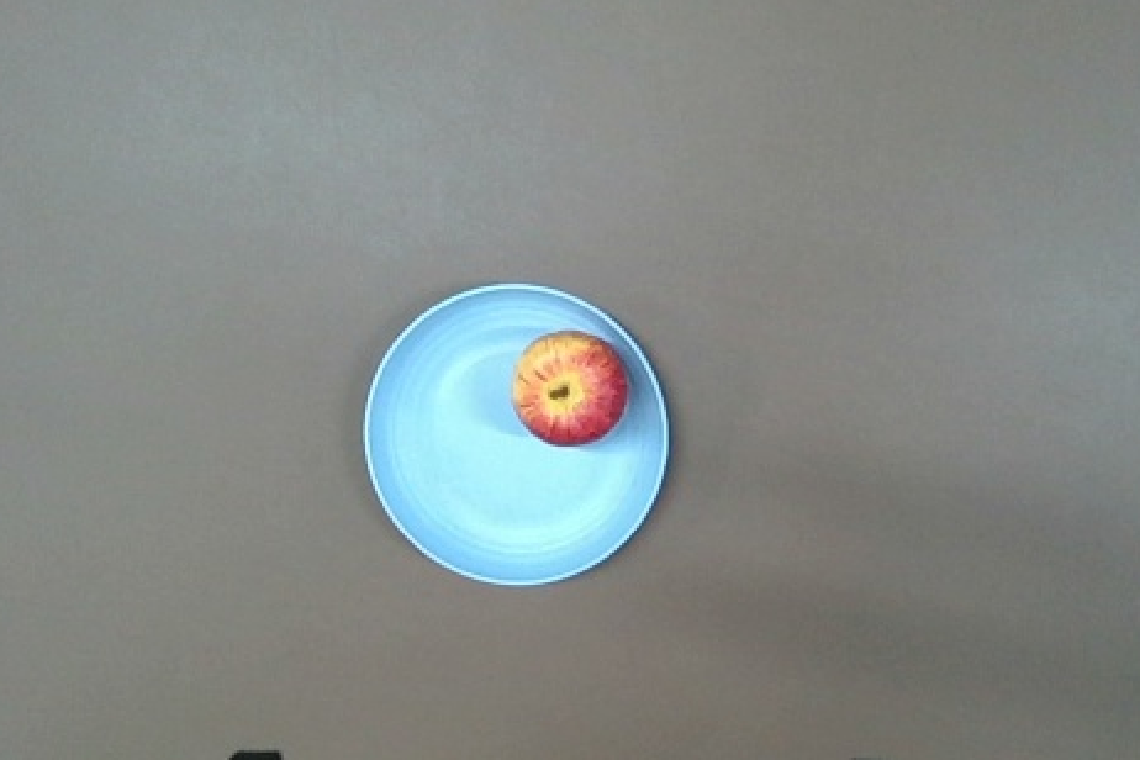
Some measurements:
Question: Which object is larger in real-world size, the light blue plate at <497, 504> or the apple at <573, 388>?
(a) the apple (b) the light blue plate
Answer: b

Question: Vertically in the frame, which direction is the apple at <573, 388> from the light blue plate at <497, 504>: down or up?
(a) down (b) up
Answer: b

